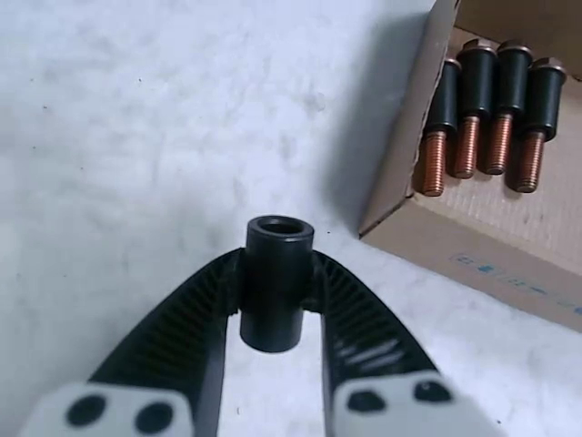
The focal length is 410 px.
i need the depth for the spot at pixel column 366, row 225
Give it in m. About 0.185 m
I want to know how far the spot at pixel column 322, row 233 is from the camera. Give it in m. About 0.188 m
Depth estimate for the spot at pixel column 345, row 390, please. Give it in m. About 0.082 m
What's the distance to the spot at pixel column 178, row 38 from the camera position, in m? About 0.221 m
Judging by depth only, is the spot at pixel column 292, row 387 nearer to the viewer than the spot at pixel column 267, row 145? Yes
